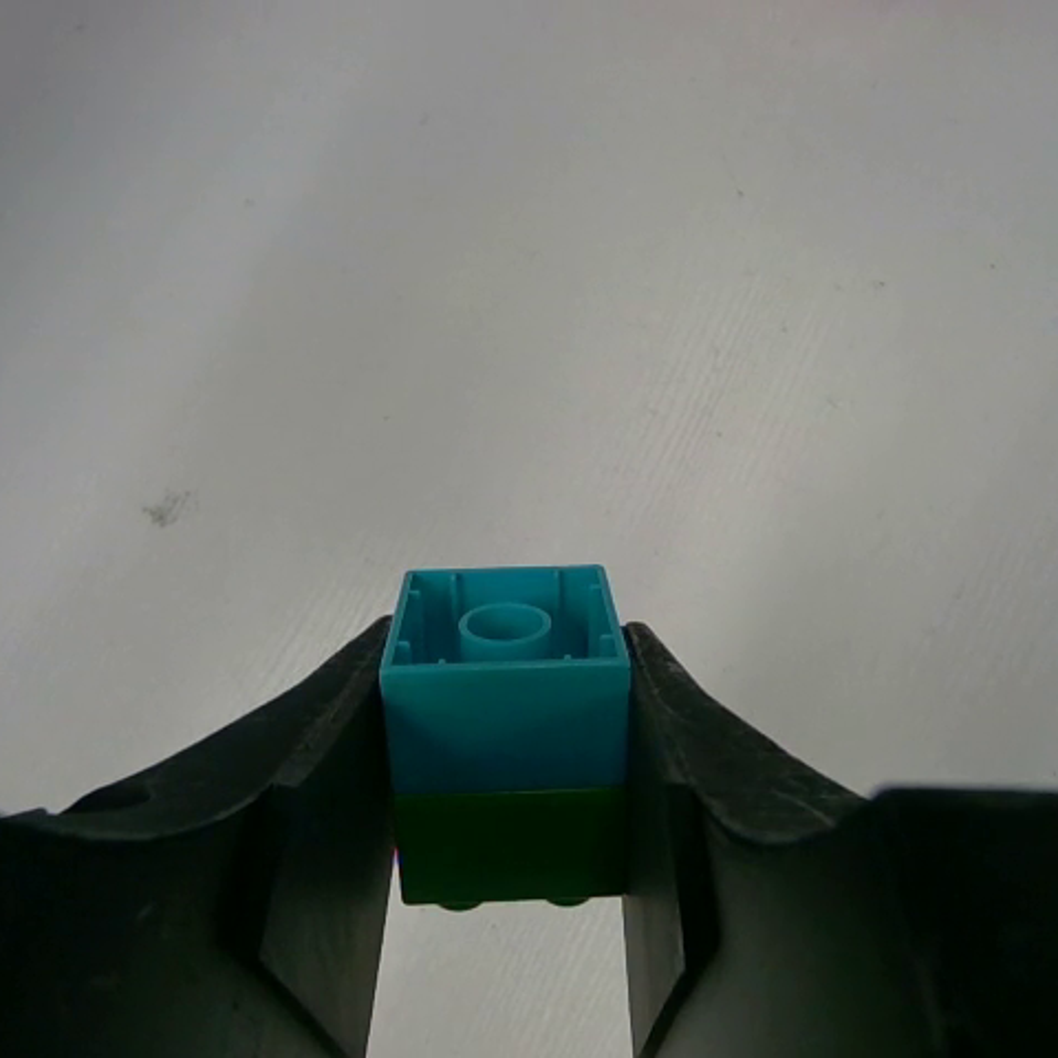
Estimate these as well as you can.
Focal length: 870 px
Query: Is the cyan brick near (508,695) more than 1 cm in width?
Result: Yes.
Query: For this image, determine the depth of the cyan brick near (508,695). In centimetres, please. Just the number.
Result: 10.9
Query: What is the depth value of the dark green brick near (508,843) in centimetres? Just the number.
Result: 11.6
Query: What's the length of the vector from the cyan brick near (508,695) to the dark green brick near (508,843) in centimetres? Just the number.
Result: 2.2
